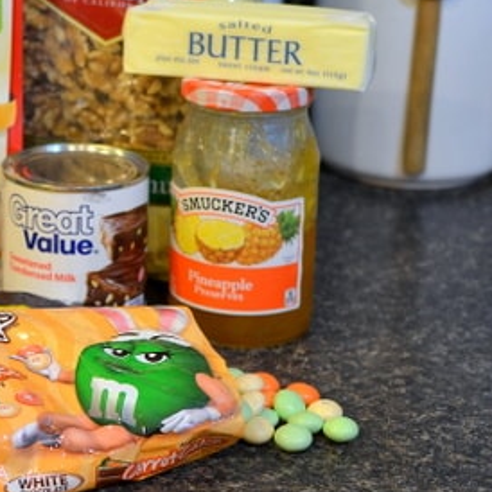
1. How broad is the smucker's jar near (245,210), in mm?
69mm
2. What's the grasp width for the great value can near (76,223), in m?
0.073m
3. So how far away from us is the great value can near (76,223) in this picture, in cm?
116.9cm
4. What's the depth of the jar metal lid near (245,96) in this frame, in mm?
1152mm
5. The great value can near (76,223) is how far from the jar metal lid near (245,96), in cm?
10.4cm
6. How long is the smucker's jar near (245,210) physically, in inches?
5.1in
